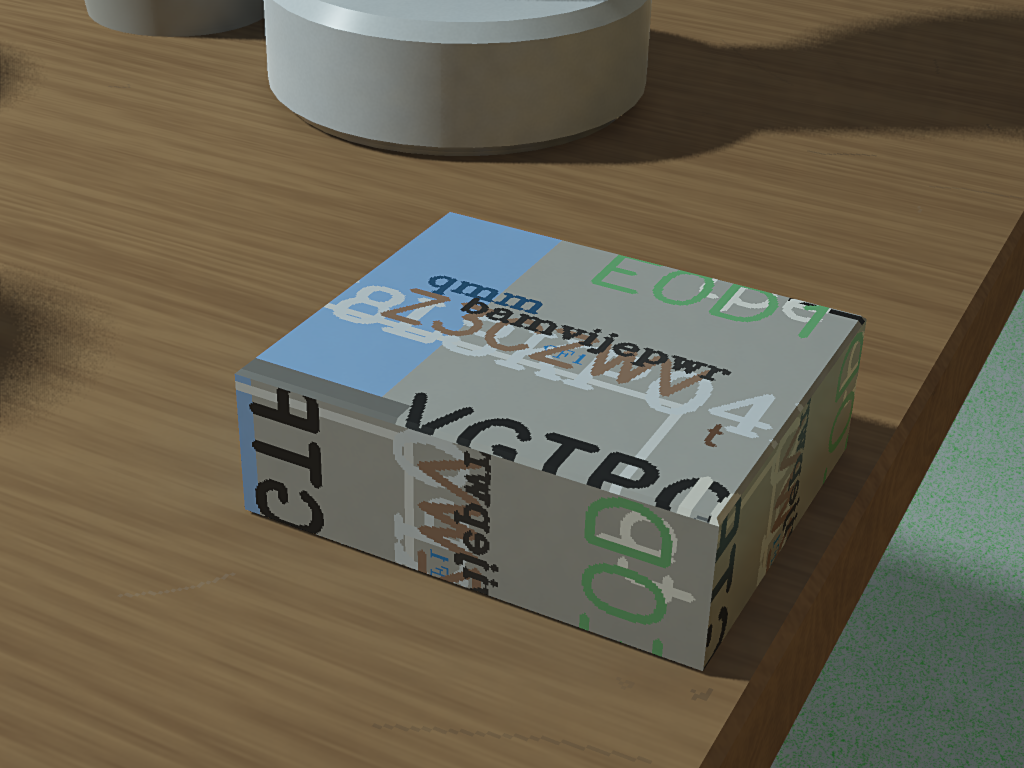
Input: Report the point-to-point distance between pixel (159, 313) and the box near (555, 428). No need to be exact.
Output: 12cm
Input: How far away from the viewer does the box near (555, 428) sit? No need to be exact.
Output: 25cm
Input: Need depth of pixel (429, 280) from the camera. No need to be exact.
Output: 29cm
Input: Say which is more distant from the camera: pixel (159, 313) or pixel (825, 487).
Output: pixel (159, 313)
